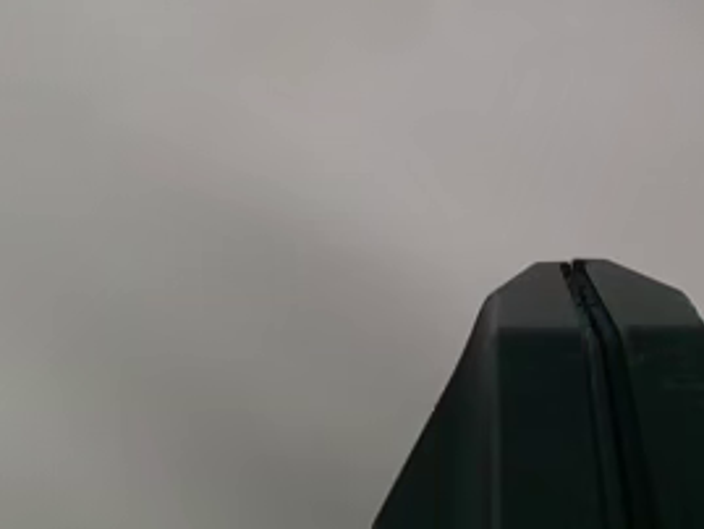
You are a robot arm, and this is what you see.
- From where this photo was taken, how far away is the point at (x=676, y=438)? Answer in centimeters.
- 6.4 cm.
- The point at (x=668, y=394) is how far from the point at (x=702, y=475)? Answer in centimeters.
- 0.6 cm.
- Camera-to-point at (x=702, y=475) range? Answer in centimeters.
- 6.3 cm.
- Tell me the distance between the point at (x=700, y=467) and the point at (x=652, y=454). Answer in centimeters.
- 0.3 cm.
- how far away is the point at (x=676, y=438) from the point at (x=629, y=315)
Answer in centimeters.
- 1.4 cm.
- Distance of the point at (x=668, y=394) from camera < 3.8 cm?
- Nope.
